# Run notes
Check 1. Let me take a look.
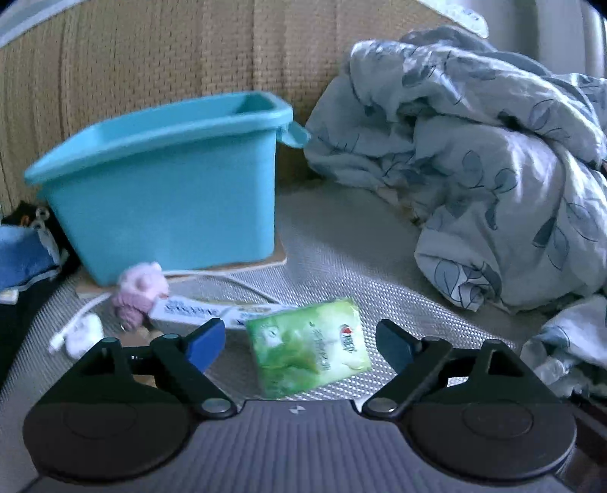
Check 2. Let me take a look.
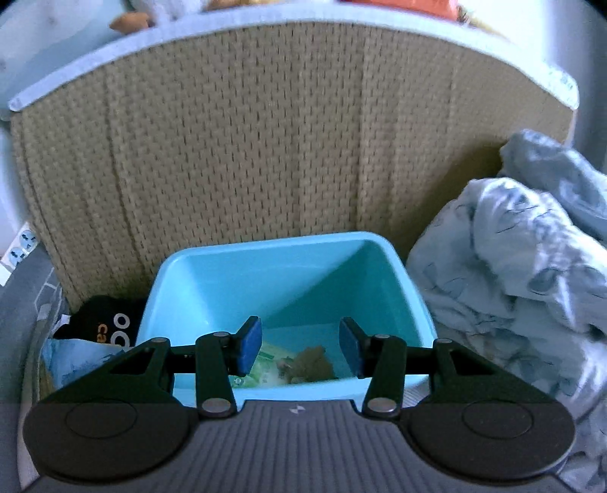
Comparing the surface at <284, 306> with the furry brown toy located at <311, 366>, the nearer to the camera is the furry brown toy located at <311, 366>.
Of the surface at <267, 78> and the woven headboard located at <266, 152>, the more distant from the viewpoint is the woven headboard located at <266, 152>.
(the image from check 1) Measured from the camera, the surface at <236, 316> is 211 mm away.
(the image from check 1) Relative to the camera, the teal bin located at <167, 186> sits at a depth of 213 mm.
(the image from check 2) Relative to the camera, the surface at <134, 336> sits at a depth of 350 mm.
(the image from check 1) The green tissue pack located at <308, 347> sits 163 mm from the camera.
